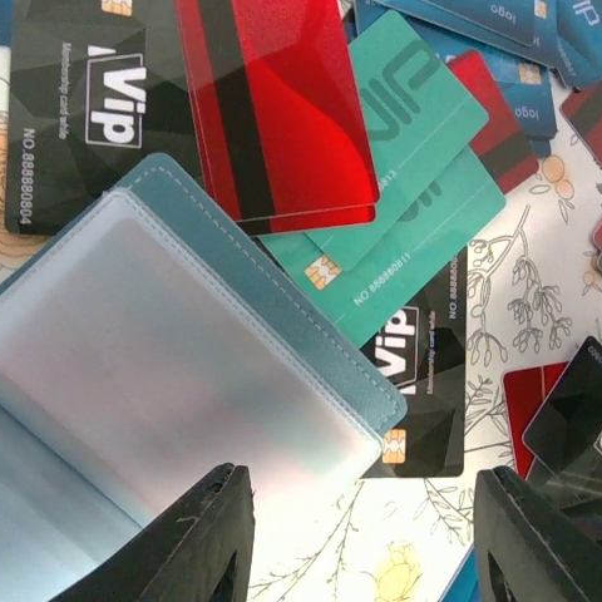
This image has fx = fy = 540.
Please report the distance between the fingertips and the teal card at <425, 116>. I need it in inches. approximately 5.6 in
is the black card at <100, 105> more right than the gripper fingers no
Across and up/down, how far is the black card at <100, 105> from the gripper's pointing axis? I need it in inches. left by 3.0 in, up by 2.2 in
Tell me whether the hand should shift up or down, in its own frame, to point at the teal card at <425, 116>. up
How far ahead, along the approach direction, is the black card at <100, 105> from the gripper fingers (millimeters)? approximately 93 mm
